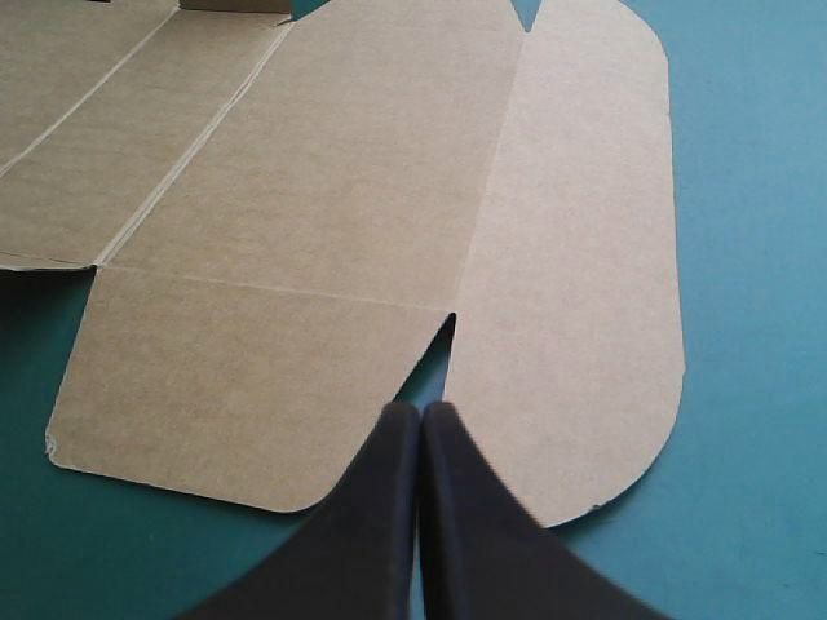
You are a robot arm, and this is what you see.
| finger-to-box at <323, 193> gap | 25.4 cm |
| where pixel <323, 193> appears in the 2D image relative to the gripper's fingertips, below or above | above |
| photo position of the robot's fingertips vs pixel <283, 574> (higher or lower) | higher |
